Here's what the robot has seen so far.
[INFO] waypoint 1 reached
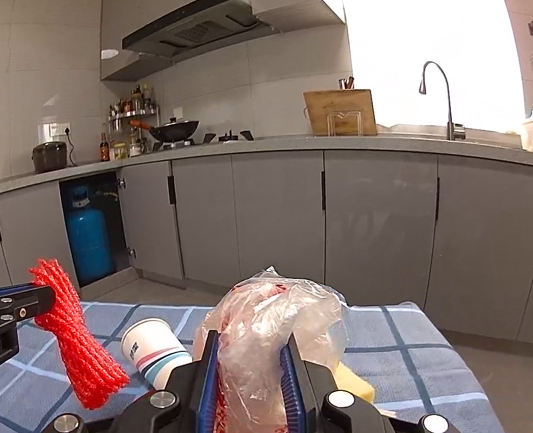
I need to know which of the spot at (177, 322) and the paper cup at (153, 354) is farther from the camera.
spot at (177, 322)
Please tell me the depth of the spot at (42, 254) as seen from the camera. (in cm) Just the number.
135.2
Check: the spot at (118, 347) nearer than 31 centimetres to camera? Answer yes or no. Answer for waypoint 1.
No.
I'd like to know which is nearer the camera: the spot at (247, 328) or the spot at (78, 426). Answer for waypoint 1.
spot at (78, 426)
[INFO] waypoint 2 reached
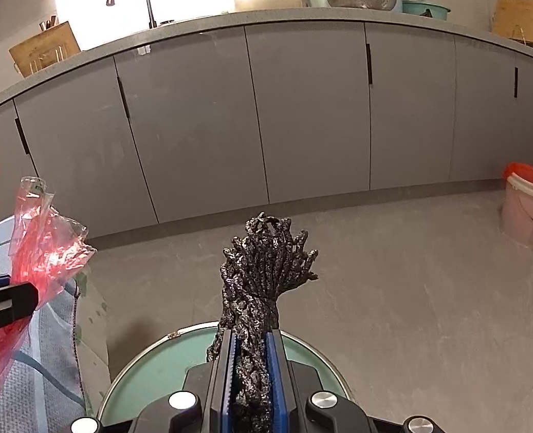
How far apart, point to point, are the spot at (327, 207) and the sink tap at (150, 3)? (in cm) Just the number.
121.0
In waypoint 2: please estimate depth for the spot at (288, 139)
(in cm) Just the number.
108.0
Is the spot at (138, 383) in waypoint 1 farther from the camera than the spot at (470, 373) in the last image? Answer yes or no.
No.
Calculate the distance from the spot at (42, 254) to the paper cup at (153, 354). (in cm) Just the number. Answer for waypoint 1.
149.8
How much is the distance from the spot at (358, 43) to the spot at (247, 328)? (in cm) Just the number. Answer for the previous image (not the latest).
180.2
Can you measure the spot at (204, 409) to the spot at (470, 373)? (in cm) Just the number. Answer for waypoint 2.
77.6
